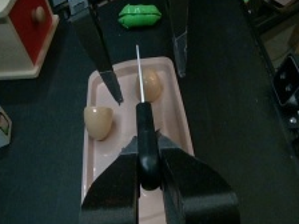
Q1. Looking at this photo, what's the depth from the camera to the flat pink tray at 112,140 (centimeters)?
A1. 30.6 cm

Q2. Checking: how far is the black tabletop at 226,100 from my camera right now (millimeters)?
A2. 315 mm

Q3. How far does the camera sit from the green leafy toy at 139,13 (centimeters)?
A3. 40.8 cm

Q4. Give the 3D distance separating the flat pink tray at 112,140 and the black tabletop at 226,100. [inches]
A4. 6.9 in

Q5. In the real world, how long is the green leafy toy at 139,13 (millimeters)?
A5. 82 mm

